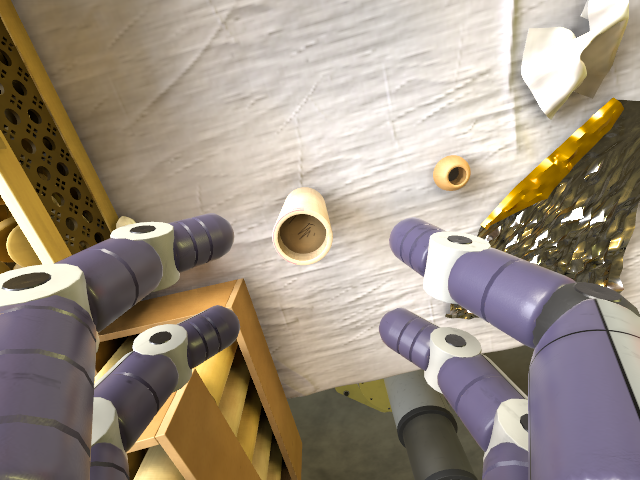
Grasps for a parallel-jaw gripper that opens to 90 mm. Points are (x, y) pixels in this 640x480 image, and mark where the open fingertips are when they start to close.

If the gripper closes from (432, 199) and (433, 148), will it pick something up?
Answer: No

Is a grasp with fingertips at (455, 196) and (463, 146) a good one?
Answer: Yes

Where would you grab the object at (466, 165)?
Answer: [[434, 197], [462, 145]]

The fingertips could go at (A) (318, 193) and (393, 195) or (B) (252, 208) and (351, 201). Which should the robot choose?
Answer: B

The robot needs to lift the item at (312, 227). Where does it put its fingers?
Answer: [[264, 222], [342, 229]]

